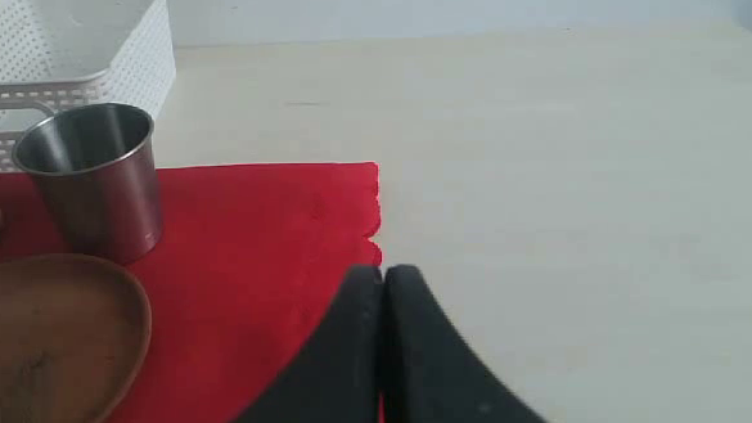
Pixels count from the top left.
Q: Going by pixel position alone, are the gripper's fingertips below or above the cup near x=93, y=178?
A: below
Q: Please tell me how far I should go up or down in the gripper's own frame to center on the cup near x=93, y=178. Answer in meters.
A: down by 0.070
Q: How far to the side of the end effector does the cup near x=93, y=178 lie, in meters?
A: left by 0.156
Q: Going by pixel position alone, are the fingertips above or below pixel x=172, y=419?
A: above
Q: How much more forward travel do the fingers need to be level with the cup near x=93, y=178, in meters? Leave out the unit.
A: 0.221
